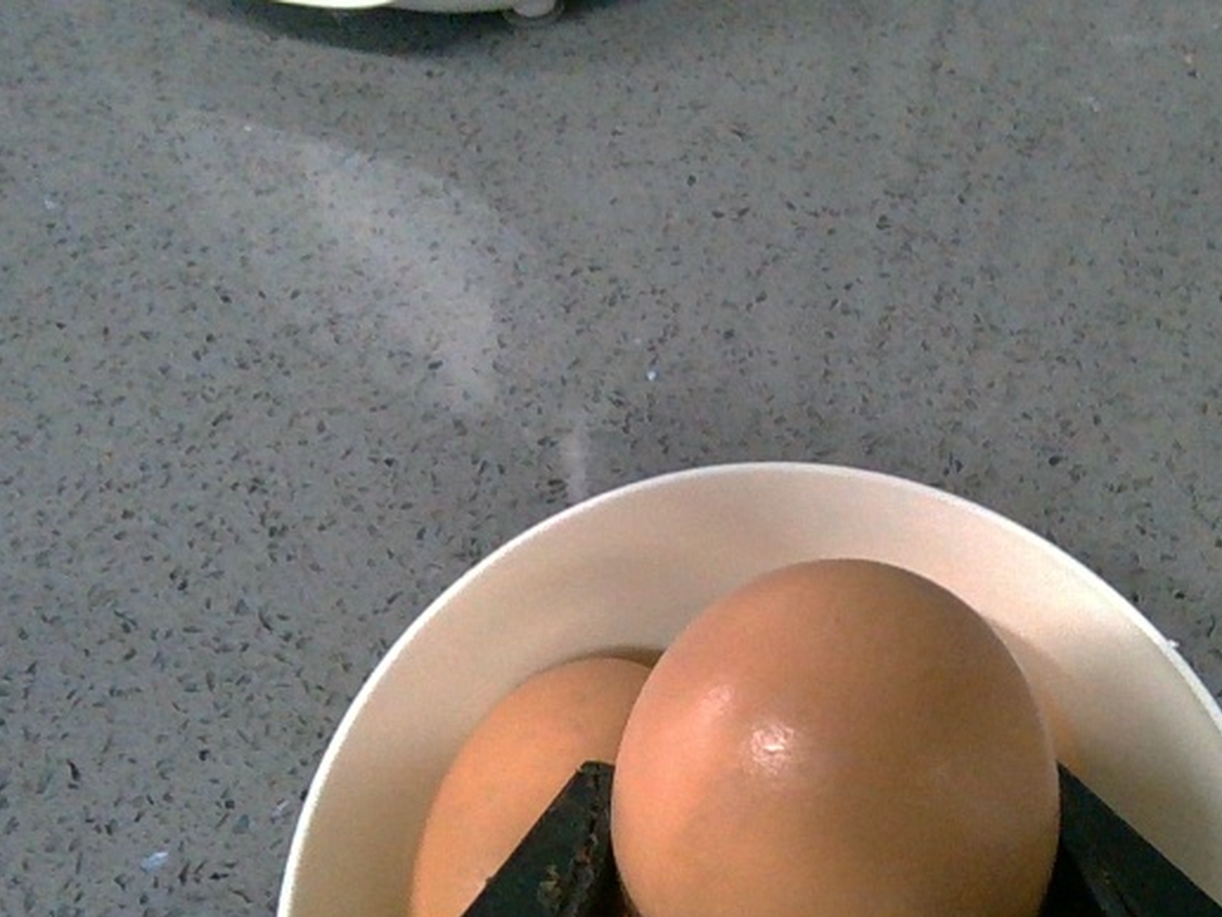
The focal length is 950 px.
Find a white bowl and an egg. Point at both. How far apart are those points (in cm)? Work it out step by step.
White bowl: pixel (614, 574), depth ~ 13.5 cm
Egg: pixel (837, 794), depth ~ 7.4 cm
Difference across the image ~ 3.0 cm
Depth difference = 13.5 - 7.4 = 6.1 cm
Total distance = sqrt(difference across the image**2 + depth difference**2) = sqrt(3.0**2 + 6.1**2) = 6.8 cm
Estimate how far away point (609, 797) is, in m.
0.09
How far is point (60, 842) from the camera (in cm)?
16.0
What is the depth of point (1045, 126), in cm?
24.7
